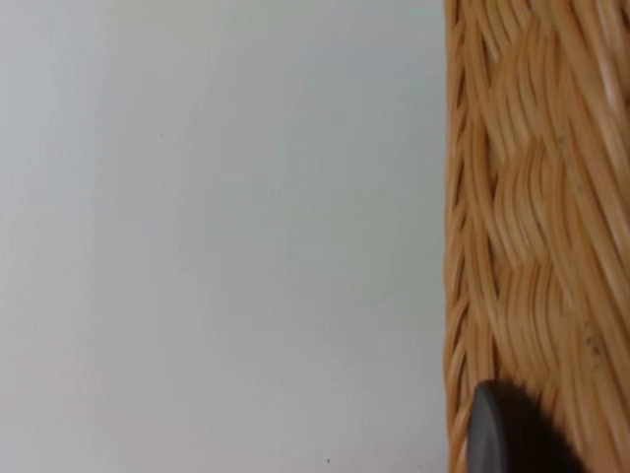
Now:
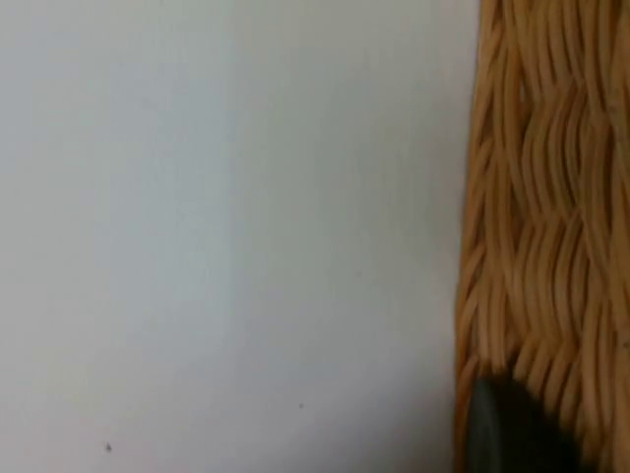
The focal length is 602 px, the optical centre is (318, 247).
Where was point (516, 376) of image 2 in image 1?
moved
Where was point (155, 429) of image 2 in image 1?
out of view
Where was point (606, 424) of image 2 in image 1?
on the gripper
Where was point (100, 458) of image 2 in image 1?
out of view
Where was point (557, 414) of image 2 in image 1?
on the gripper
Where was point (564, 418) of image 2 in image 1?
on the gripper
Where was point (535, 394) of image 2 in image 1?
on the gripper
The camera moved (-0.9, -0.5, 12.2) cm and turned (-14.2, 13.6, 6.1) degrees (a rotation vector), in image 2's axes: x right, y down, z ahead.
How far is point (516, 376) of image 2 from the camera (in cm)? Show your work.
In image 1: it moved, so can't triangulate
Estimated depth ≈ 10.7 cm
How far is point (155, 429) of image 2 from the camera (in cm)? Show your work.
In image 1: out of view, so can't triangulate
Estimated depth ≈ 15.0 cm
